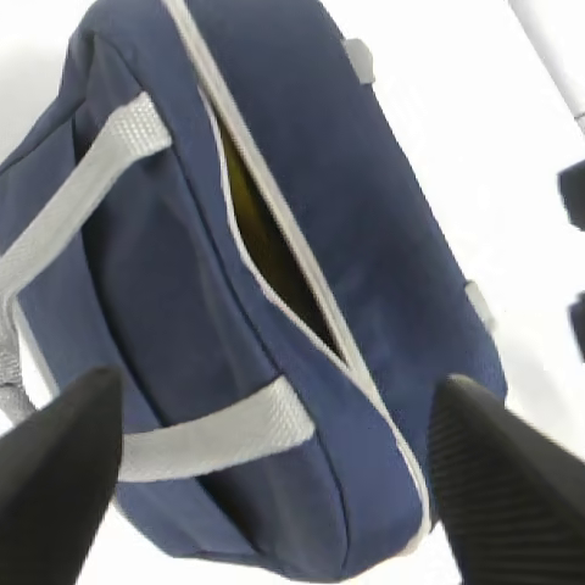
> How far is it, along the gripper's heading, from the fingertips to the slit seen at (249, 218)?
83 mm
> How far should the hand move laterally to line up with the slit seen at (249, 218)?
Left 10 mm
> In the robot's wrist image, does the tool tip move up or down to aim at the slit seen at (249, 218)?
Up
